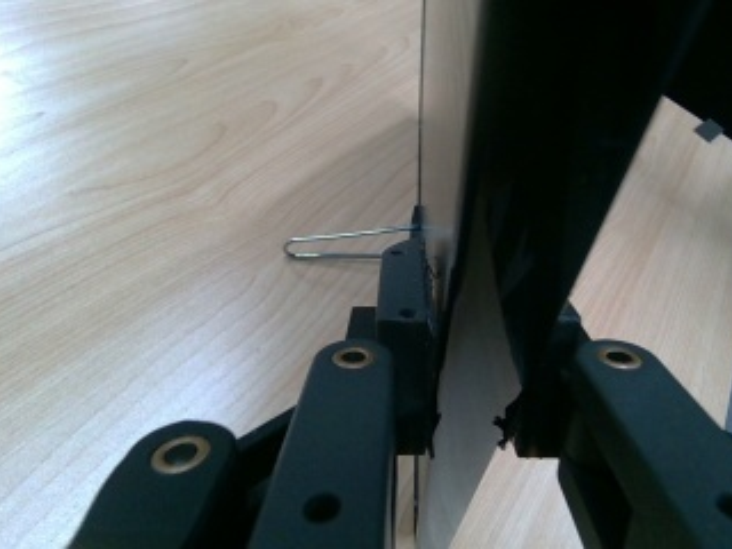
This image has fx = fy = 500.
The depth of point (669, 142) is 45.6 cm.
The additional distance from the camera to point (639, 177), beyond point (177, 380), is 18.8 cm.
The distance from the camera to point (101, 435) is 20.1 cm.
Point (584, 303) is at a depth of 30.7 cm.
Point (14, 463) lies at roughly 18.9 cm from the camera.
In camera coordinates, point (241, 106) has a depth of 33.0 cm.
